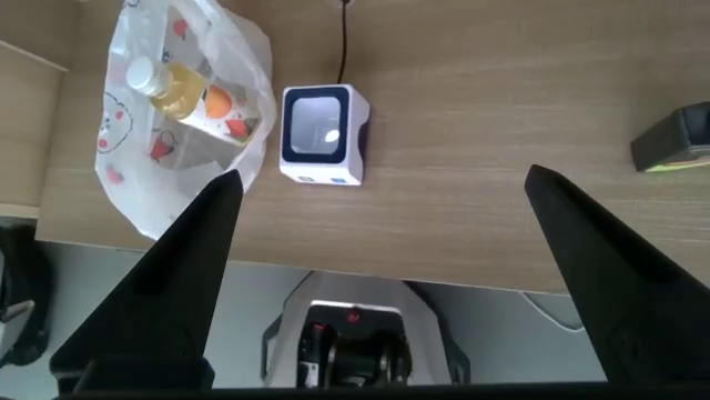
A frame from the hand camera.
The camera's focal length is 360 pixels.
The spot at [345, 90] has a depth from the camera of 409 mm.
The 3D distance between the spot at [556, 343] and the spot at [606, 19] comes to 908 mm.
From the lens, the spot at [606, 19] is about 391 mm away.
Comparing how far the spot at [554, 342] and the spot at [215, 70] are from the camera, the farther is the spot at [554, 342].
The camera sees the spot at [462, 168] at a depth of 420 mm.
